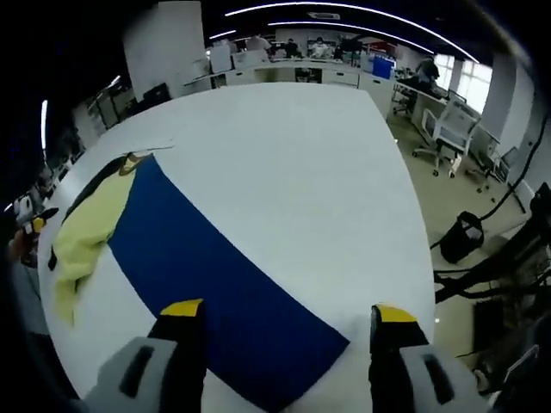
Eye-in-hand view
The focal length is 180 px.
Query: Is the surface at (298, 256) or the surface at (157, 225) the nearer one?
Result: surface at (298, 256)
Query: What depth would a depth sensor at the camera report for the surface at (228, 291), in m? Just the number.
Result: 0.135
Query: How far from the camera would you say the surface at (390, 206) is, in m? Just the number.
Result: 0.183
Query: The surface at (386, 106) from the surface at (228, 291), distance, in m? Just the number.
Result: 2.175
Query: Determine whether the surface at (237, 334) is positioned farther from the camera than the surface at (386, 106). True or false?
Result: False
Query: Can you measure the surface at (237, 334) to the surface at (411, 197), in m? Just the number.
Result: 0.240
Query: The surface at (411, 197) — depth, in m? Just the number.
Result: 0.191
Query: I'd like to know the distance between the surface at (390, 206) and the surface at (298, 256). Measure in m. Just the number.
Result: 0.122
